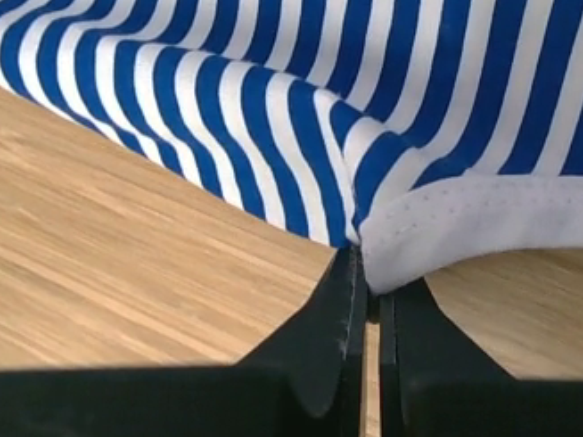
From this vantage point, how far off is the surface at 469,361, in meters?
0.085 meters
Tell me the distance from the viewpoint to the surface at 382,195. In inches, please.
5.2 inches
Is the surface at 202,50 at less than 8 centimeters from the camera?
no
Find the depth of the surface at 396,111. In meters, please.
0.140 meters
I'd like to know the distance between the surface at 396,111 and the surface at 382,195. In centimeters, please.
2.0 centimeters
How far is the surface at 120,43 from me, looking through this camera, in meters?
0.158 meters
